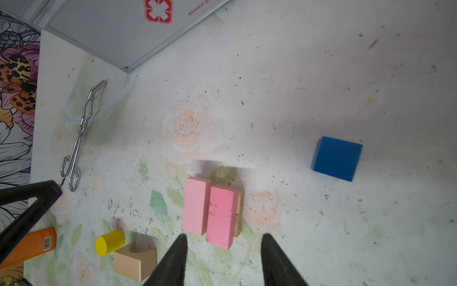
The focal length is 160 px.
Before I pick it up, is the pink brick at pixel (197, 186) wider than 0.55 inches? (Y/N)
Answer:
Y
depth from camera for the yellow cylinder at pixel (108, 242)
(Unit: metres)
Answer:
0.260 metres
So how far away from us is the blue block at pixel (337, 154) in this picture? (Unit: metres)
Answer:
0.135 metres
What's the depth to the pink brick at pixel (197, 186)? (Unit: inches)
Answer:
7.5 inches
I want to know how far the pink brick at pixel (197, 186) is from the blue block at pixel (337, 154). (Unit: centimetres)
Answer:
14.3 centimetres
